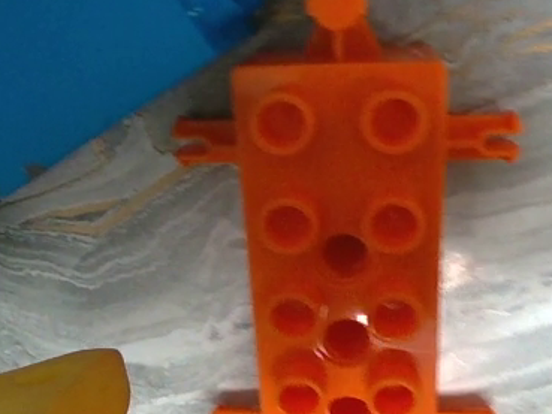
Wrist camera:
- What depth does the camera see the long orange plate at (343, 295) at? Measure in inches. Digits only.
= 3.9
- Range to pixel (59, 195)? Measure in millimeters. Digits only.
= 120
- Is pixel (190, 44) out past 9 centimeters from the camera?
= nope
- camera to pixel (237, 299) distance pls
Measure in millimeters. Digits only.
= 124
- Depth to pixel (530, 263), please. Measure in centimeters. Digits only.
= 11.1
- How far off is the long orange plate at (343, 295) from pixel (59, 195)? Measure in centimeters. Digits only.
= 6.1
